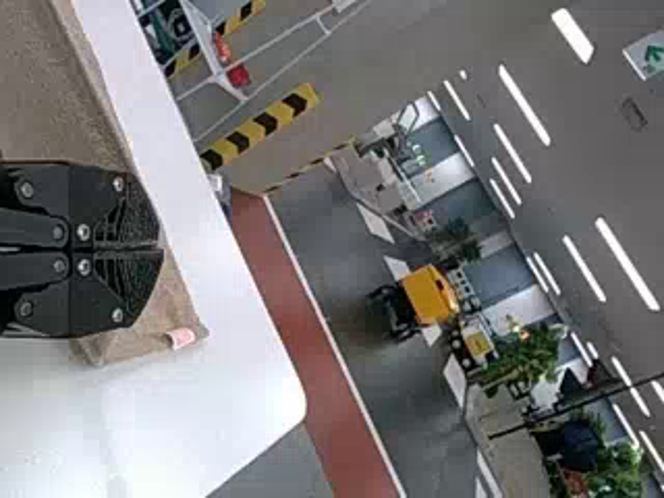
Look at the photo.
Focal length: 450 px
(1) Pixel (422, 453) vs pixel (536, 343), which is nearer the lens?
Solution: pixel (422, 453)
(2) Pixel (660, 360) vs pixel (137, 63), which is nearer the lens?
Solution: pixel (137, 63)
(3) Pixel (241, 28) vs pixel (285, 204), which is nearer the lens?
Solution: pixel (241, 28)
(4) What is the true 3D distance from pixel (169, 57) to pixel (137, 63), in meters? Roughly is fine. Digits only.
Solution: 2.3
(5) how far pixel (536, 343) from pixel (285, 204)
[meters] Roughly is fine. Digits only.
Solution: 6.7
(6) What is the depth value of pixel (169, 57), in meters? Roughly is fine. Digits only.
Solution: 2.6
